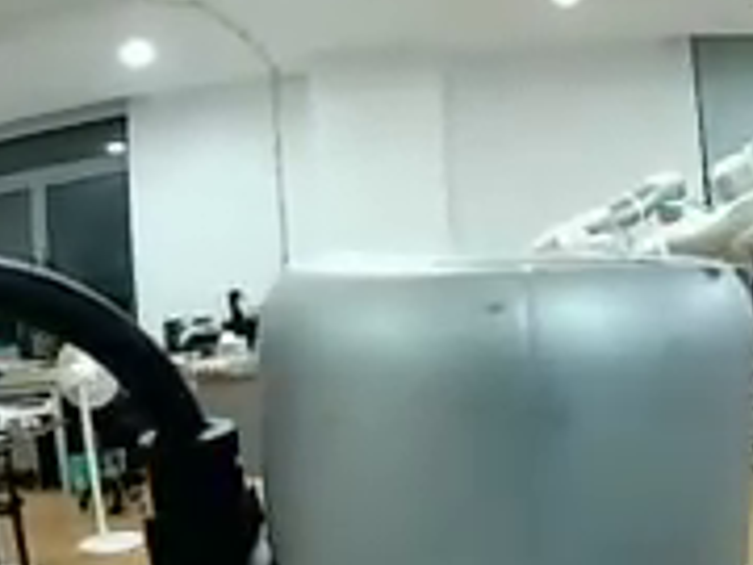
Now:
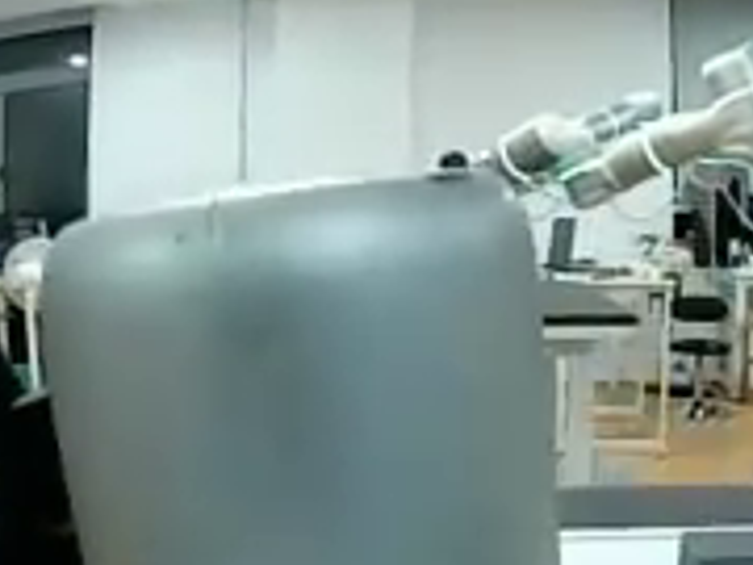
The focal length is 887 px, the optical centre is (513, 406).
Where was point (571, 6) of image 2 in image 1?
[595, 71]
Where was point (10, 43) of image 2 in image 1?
[47, 137]
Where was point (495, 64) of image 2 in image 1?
[526, 132]
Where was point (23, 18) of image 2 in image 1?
[57, 113]
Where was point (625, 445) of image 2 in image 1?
hidden
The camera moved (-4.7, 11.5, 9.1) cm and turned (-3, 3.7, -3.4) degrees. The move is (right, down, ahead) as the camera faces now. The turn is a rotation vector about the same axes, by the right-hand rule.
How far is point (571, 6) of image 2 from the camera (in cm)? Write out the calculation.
Match in image 1: (595, 71)
Lens distortion: too large to triangulate
Estimated depth ≈ 485.5 cm
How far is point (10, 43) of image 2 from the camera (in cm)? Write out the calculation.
Match in image 1: (47, 137)
Lens distortion: too large to triangulate
Estimated depth ≈ 489.1 cm
